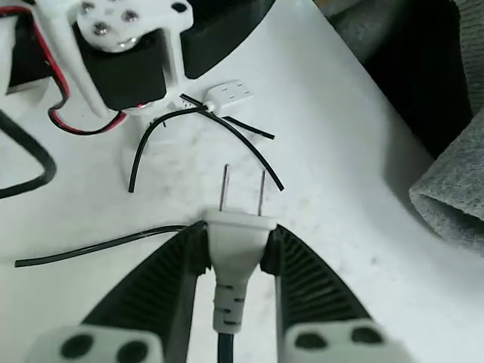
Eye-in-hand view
Query: If we cropped this photo down to only its right half, would the part of the grey garment seen at (448, 196) still be in it?
A: no
B: yes
Result: B
Query: From the middle of the image, which direction, right or left, should a sideways sweep go so that it reaches the border having never met the grey garment seen at (448, 196)?
A: left
B: right
Result: A
